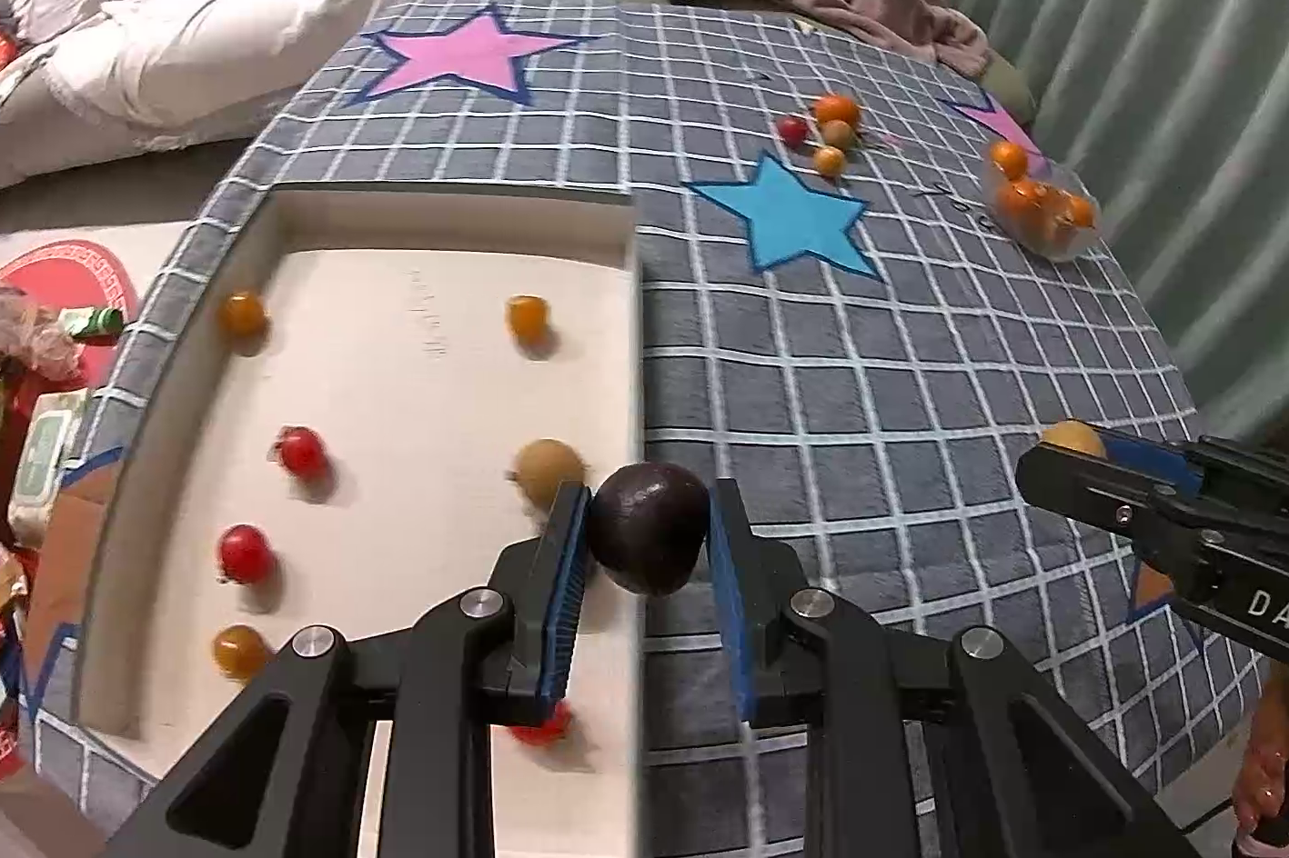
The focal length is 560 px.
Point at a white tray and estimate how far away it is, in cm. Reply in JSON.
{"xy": [387, 352], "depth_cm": 23.6}
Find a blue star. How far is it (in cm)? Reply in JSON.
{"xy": [791, 221], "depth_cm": 33.9}
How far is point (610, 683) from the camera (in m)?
0.17
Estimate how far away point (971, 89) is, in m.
0.58
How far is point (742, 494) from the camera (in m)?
0.22
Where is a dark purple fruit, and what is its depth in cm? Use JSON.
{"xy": [650, 512], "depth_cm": 10.8}
